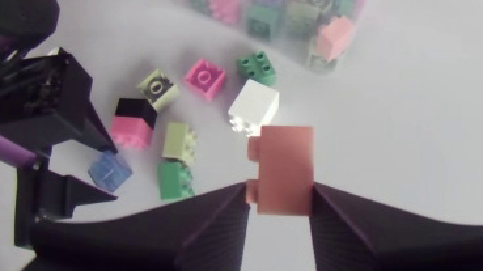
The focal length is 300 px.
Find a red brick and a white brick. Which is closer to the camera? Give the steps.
Red brick: at (288, 159), depth ≈ 10.3 cm
White brick: at (254, 104), depth ≈ 26.3 cm
Comparison: 10.3 < 26.3
Closer: red brick
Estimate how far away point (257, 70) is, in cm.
29.3
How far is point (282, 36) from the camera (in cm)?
29.0
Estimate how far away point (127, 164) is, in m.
0.26
